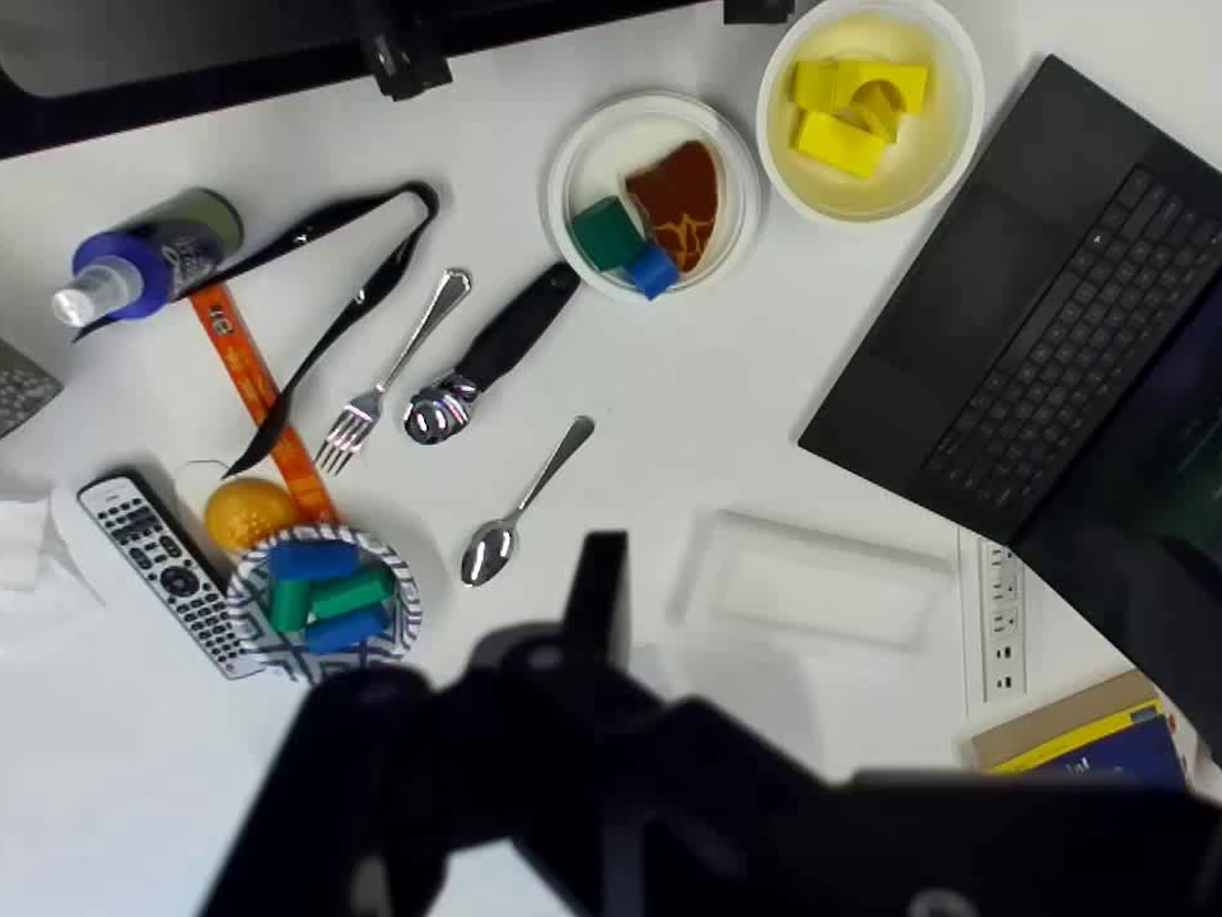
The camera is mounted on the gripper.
1. What's the overall length of the keyboard near <1111, 307> (m)?
0.29 m
